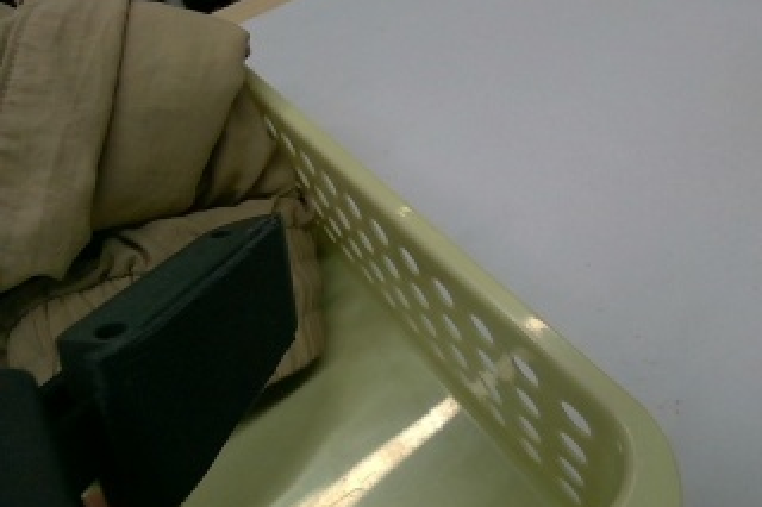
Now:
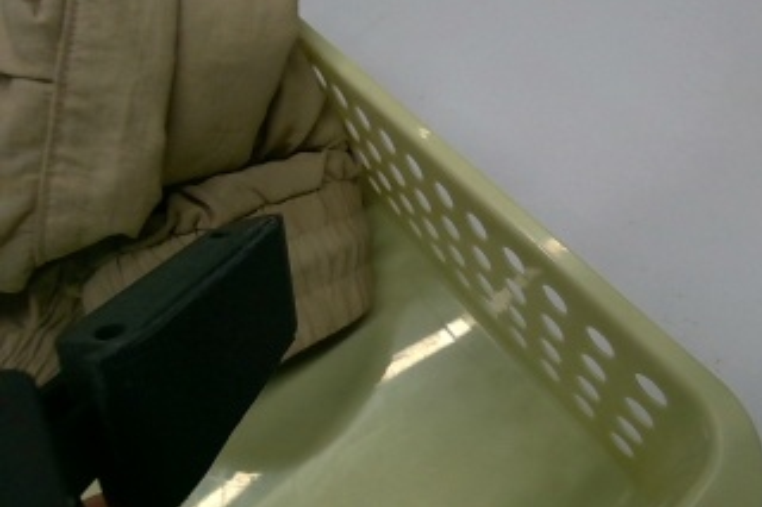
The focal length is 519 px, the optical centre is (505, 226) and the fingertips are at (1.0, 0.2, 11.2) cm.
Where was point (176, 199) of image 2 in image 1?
[110, 243]
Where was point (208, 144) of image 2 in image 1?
[144, 186]
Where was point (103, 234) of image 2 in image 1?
[26, 275]
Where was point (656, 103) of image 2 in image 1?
[615, 152]
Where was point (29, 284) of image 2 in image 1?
out of view
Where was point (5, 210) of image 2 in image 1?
out of view
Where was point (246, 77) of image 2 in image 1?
[187, 122]
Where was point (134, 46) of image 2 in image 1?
[70, 90]
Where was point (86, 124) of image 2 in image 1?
[15, 165]
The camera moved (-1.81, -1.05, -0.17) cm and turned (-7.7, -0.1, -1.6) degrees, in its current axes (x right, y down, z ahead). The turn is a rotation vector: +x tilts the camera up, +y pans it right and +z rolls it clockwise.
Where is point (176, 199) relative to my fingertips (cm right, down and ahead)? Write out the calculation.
In image 1: (110, 243)
Lens distortion: small
Without the rotation = (110, 243) rotated by (7.7, 0.1, 1.6) degrees = (110, 162)
Disparity in x = 110 - 176 = -66 px
Pixels from centre = 110 - 505 = -395 px
Depth = (focal length * move right - pixels from centre * move ahead) / disparity = (519 * (-1.81) - (-395) * (-0.17)) / (-66) = (-939.39 - 67.15) / (-66) = -1006.54 / (-66) = 15.3 cm
Right of the camera = (x - centre x) * depth / focal length = (176 - 505) * 15.3 / 519 = -9.7 cm
Down from the camera = (y - centre y) * depth / focal length = (199 - 226) * 15.3 / 519 = -0.8 cm
Offset = (right, down, depth) - fingertips = (-9.7, -0.8, 15.3) - (1.0, 0.2, 11.2) = (-10.7, -1.0, 4.1) cm
Between the fingers? no
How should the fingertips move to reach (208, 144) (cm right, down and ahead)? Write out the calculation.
In image 1: (144, 186)
Lens distortion: small
Without the rotation = (144, 186) rotated by (7.7, 0.1, 1.6) degrees = (140, 104)
Disparity in x = 140 - 208 = -68 px
Pixels from centre = 140 - 505 = -365 px
Depth = (focal length * move right - pixels from centre * move ahead) / disparity = (519 * (-1.81) - (-365) * (-0.17)) / (-68) = (-939.39 - 62.05) / (-68) = -1001.44 / (-68) = 14.7 cm
Right of the camera = (x - centre x) * depth / focal length = (208 - 505) * 14.7 / 519 = -8.4 cm
Down from the camera = (y - centre y) * depth / focal length = (144 - 226) * 14.7 / 519 = -2.3 cm
Offset = (right, down, depth) - fingertips = (-8.4, -2.3, 14.7) - (1.0, 0.2, 11.2) = (-9.4, -2.5, 3.5) cm
Between the fingers? no
